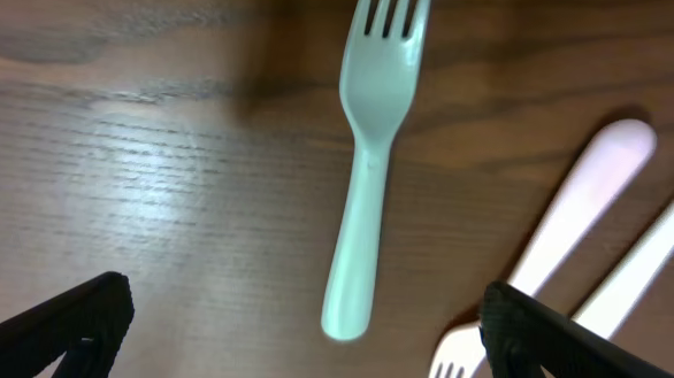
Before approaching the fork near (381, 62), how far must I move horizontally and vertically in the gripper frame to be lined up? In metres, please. The sideways and vertical offset from the gripper's axis to the fork near (381, 62) is 0.03 metres right and 0.05 metres up.
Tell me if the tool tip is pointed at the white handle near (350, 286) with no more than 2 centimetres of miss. no
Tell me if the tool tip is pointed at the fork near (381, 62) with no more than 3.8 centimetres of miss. no
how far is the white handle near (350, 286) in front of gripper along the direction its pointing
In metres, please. Around 0.06 metres forward.
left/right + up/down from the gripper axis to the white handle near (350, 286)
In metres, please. It's 0.02 metres right and 0.04 metres down in the gripper's frame.
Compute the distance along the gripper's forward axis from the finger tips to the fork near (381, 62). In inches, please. The fork near (381, 62) is 2 inches ahead.
